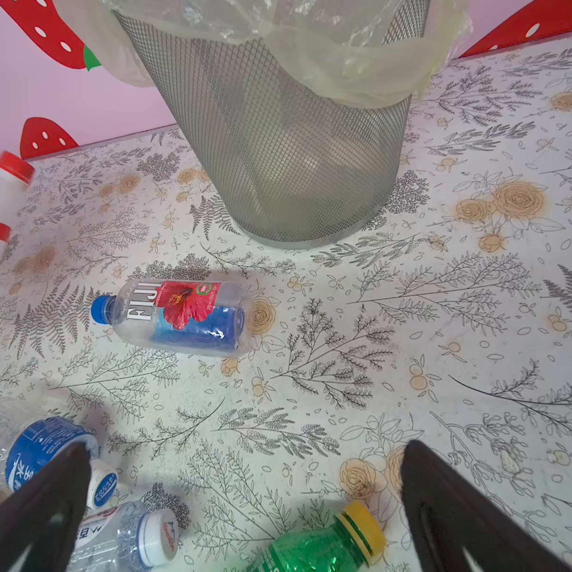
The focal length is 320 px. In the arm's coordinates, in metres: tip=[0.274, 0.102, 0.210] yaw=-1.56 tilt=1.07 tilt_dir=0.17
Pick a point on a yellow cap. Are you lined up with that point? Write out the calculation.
Yellow cap: at (364, 529)
Where the gripper would land if lowered vertically: (318, 492)
Error right in the picture ≈ 0.031 m
Error up in the picture ≈ -0.021 m
Picture right, in the arm's axes = (cos(yaw), sin(yaw)) = (cos(-1.56), sin(-1.56)) = (0.011, -1.000)
Picture up, in the arm's axes = (-sin(yaw), cos(yaw)) = (1.000, 0.011)
Move = error right · picture right + error up · picture up = 0.031 · (0.011, -1.000) + (-0.021) · (1.000, 0.011) = (-0.021, -0.031) m
New position = tip + move = (0.274, 0.102) + (-0.021, -0.031) = (0.253, 0.071) m
Distance to move = √((-0.021)² + (-0.031)²) = 0.037 m
Lined up (within 0.02 m)? 0.037 ≥ 0.02, so no
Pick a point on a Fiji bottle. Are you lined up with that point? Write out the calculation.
Fiji bottle: at (180, 317)
Where the gripper would land if lowered vertically: (318, 492)
Error right in the picture ≈ -0.104 m
Error up in the picture ≈ 0.125 m
Picture right, in the arm's axes = (cos(yaw), sin(yaw)) = (cos(-1.56), sin(-1.56)) = (0.011, -1.000)
Picture up, in the arm's axes = (-sin(yaw), cos(yaw)) = (1.000, 0.011)
Move = error right · picture right + error up · picture up = -0.104 · (0.011, -1.000) + 0.125 · (1.000, 0.011) = (0.124, 0.105) m
New position = tip + move = (0.274, 0.102) + (0.124, 0.105) = (0.398, 0.207) m
Distance to move = √(0.124² + 0.105²) = 0.162 m
Lined up (within 0.02 m)? 0.162 ≥ 0.02, so no
